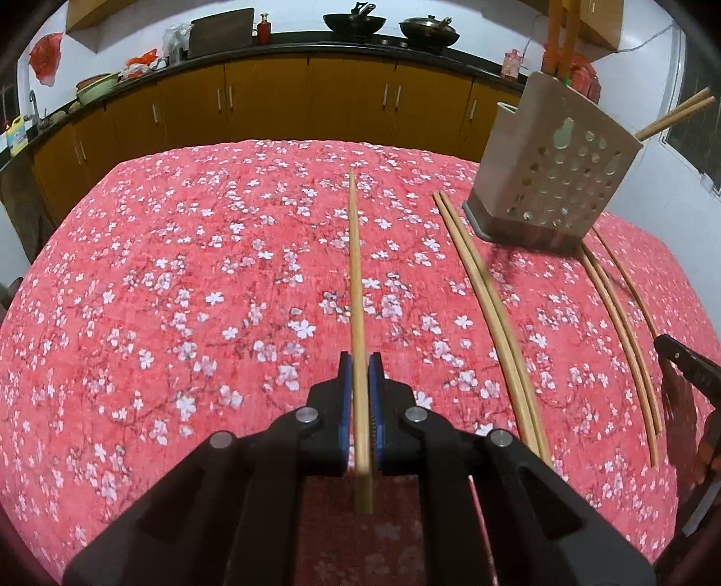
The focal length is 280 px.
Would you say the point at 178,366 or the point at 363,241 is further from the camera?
the point at 363,241

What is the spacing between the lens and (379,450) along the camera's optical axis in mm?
68

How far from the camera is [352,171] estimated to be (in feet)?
0.825

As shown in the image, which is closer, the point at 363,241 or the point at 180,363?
the point at 180,363

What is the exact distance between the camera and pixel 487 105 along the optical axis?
3.378 feet

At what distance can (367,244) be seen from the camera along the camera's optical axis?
0.188 m

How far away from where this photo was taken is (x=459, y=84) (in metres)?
0.957

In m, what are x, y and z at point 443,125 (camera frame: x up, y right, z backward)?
(0.827, 0.411, -1.134)

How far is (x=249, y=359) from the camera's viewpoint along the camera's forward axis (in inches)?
4.95

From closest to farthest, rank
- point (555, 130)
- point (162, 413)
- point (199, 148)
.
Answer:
1. point (162, 413)
2. point (555, 130)
3. point (199, 148)

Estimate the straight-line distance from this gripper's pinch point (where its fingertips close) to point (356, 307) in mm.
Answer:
29

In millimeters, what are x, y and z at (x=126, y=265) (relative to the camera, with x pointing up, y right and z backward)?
(22, -175, -152)

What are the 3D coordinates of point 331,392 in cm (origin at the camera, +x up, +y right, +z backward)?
(-3.4, -1.0, -9.2)

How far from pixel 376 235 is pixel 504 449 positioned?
0.161 metres

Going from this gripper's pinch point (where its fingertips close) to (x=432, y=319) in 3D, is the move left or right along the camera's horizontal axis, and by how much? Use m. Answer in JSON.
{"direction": "right", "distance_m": 0.042}

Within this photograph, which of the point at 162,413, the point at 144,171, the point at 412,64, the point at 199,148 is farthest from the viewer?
the point at 412,64

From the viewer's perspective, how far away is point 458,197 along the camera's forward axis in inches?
9.73

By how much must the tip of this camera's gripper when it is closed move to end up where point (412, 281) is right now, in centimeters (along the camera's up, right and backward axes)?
(4.2, 3.3, -4.0)

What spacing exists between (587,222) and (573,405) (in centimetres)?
17.4

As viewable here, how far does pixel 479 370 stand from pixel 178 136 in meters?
1.553

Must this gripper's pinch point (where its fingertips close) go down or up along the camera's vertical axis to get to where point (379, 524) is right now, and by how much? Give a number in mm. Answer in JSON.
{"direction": "down", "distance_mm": 60}

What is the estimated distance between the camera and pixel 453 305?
0.531ft

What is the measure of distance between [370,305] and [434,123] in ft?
4.359

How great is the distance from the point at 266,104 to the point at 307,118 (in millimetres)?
207

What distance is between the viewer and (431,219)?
21.8 centimetres

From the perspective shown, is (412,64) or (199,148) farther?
(412,64)

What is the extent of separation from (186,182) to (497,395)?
31.5 centimetres
